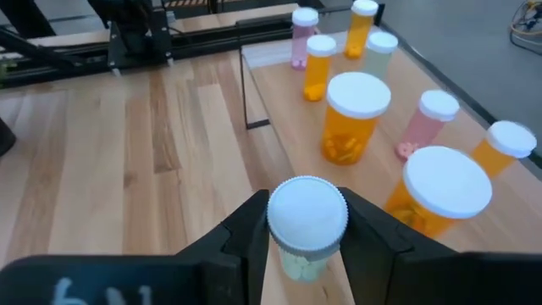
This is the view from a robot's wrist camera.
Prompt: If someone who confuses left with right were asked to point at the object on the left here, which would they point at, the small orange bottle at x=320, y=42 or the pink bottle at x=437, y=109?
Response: the pink bottle

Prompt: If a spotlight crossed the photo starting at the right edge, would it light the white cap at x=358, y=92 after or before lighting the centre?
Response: before

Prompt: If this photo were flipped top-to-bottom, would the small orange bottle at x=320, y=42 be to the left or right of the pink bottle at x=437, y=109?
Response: left

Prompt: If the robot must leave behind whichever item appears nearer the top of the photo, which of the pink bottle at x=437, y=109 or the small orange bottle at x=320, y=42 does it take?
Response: the pink bottle

